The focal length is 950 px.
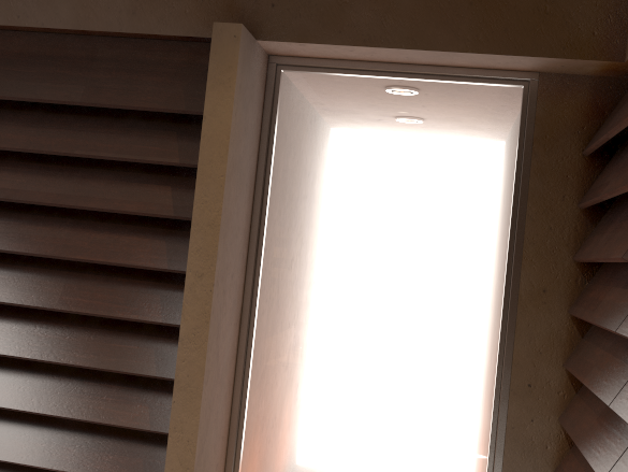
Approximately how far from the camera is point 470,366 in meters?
3.56

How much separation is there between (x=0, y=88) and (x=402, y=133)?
1521mm

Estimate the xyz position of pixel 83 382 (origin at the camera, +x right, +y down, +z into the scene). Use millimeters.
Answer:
(-845, 535, 3456)

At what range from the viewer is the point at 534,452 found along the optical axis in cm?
350

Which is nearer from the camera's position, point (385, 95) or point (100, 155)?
point (100, 155)

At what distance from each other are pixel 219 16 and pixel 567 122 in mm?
1316

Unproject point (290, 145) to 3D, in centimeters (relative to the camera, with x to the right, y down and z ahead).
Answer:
(-9, -35, 367)

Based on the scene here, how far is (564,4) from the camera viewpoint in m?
3.27

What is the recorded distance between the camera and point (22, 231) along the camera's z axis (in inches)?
137

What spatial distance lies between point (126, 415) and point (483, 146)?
1629 millimetres

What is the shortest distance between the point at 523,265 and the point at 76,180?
5.45 feet

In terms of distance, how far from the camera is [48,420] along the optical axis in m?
3.49

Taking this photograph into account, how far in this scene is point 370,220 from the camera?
11.9 feet

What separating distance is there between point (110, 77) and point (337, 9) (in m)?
0.87

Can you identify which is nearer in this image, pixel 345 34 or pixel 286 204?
pixel 345 34

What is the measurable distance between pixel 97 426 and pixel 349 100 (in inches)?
60.6

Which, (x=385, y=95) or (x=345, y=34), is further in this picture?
(x=385, y=95)

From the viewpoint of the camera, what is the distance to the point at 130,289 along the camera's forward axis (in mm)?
3428

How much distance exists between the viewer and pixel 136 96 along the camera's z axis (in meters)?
3.41

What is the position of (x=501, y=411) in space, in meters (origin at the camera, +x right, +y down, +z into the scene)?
(0.67, 0.63, 3.51)

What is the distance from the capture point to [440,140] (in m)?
3.60
